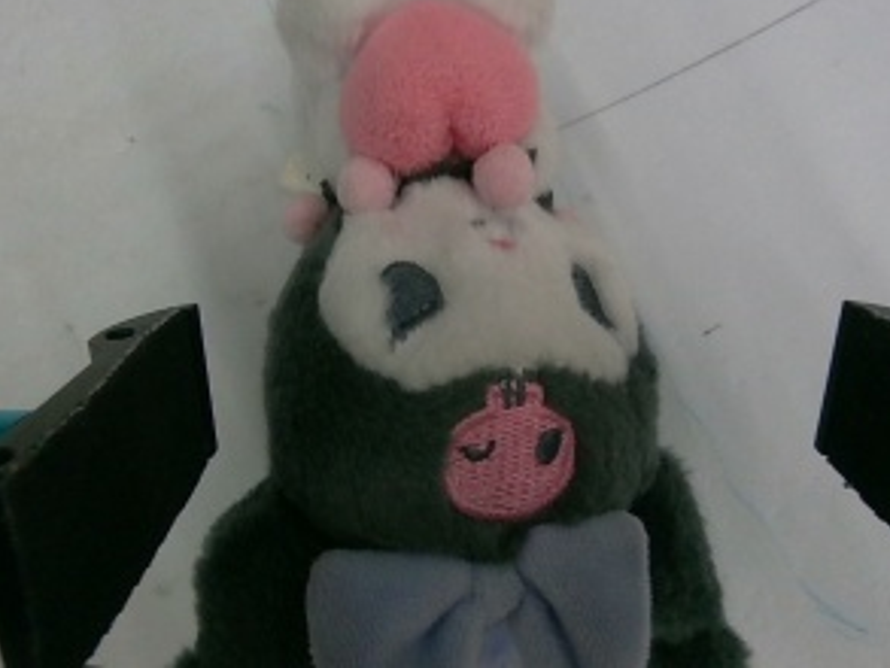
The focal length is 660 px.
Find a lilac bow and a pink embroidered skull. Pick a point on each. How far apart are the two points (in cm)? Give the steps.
Lilac bow: pixel (408, 611), depth ≈ 8.4 cm
Pink embroidered skull: pixel (508, 475), depth ≈ 8.4 cm
Gap in the image plane ≈ 2.2 cm
Depth gap = 8.4 − 8.4 = 0.0 cm
Straight-line distance = √(gap in the image plane² + depth gap²) = √(2.2² + 0.0²) = 2.2 cm
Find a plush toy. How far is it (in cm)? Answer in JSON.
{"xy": [463, 532], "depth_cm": 8.5}
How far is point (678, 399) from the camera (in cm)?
13.4
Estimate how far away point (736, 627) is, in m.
0.124
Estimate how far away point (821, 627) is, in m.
0.123
